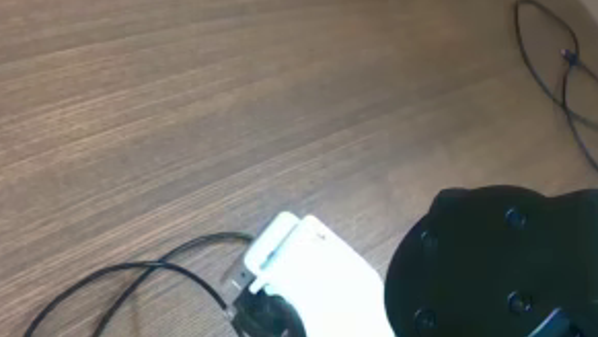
camera range to point [120, 42]	0.500 meters
spatial distance point [120, 42] to point [247, 231]	0.174 meters
deeper object, point [206, 335] vs point [557, 325]	point [206, 335]
straight-line distance point [475, 214] to point [206, 335]	0.270 meters
